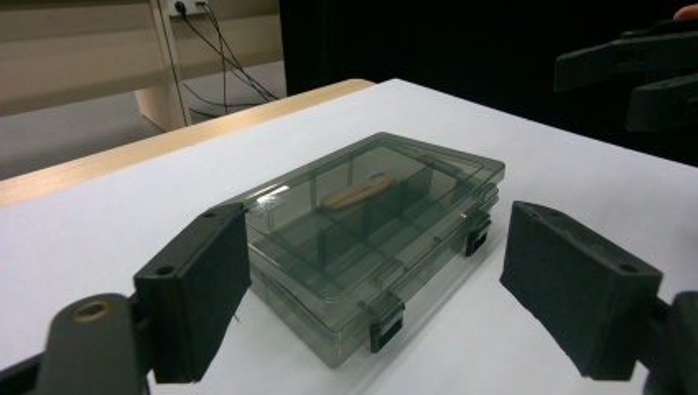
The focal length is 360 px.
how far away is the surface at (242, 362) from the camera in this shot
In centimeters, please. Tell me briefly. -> From the lens, the surface at (242, 362) is about 24.0 cm away.
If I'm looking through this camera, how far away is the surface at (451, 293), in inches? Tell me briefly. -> From where the picture was taken, the surface at (451, 293) is about 10.0 in away.
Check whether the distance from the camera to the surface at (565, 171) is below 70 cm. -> yes
